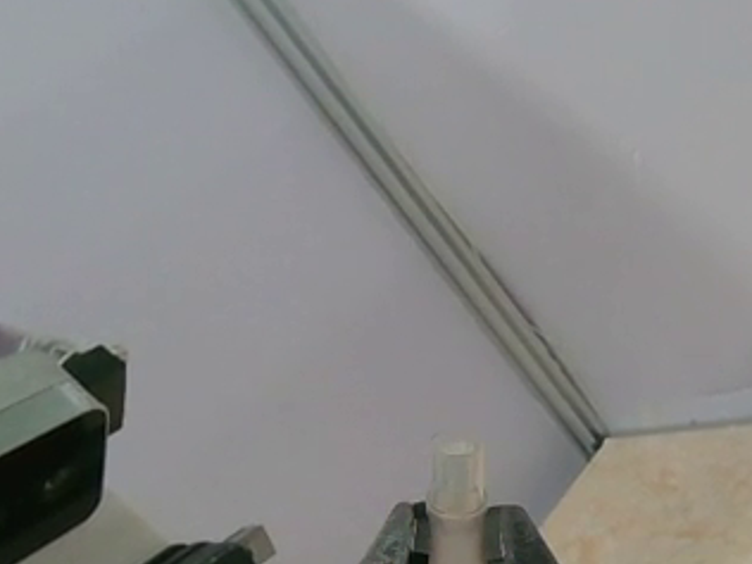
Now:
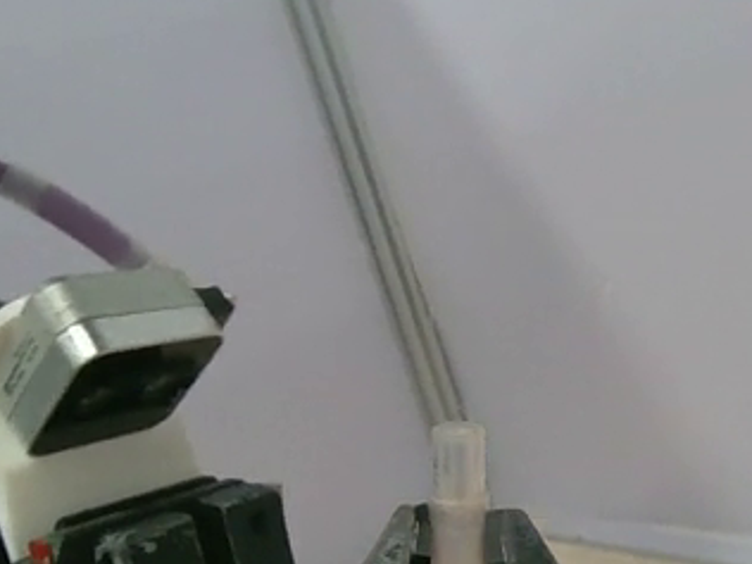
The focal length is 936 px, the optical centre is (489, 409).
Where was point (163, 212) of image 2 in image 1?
[171, 238]
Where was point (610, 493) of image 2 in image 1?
[708, 367]
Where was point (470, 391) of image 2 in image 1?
[536, 309]
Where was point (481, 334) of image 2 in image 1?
[527, 248]
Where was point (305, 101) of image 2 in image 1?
[273, 74]
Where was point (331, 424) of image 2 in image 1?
[409, 387]
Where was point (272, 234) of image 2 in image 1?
[286, 220]
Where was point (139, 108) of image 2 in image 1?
[112, 143]
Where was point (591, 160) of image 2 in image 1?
[572, 30]
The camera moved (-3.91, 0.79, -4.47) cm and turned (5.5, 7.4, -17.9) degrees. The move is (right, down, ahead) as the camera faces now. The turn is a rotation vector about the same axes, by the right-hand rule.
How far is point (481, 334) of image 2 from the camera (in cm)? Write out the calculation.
In image 1: (527, 248)
Lens distortion: small
With the camera's turn undone = (527, 248) rotated by (-5.5, -7.4, 17.9) degrees = (441, 338)
Parallax in x = 441 − 481 = -40 px
Pixels from centre = 441 − 489 = -48 px
Depth = (focal length × move right − pixels from centre × move ahead) ÷ parallax = (936 × (-3.91) − (-48) × (-4.47)) ÷ (-40) = (-3659.76 − 214.56) ÷ (-40) = -3874.32 ÷ (-40) = 96.9 cm
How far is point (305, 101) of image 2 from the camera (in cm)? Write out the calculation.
In image 1: (273, 74)
Lens distortion: small
With the camera's turn undone = (273, 74) rotated by (-5.5, -7.4, 17.9) degrees = (254, 94)
Parallax in x = 254 − 305 = -51 px
Pixels from centre = 254 − 489 = -235 px
Depth = (focal length × move right − pixels from centre × move ahead) ÷ parallax = (936 × (-3.91) − (-235) × (-4.47)) ÷ (-51) = (-3659.76 − 1050.45) ÷ (-51) = -4710.21 ÷ (-51) = 92.4 cm
